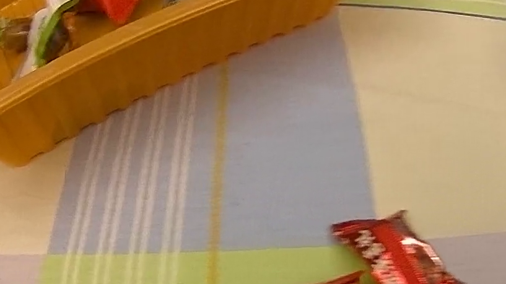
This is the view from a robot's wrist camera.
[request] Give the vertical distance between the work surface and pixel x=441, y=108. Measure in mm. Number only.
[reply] 0
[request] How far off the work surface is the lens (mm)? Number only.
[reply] 178
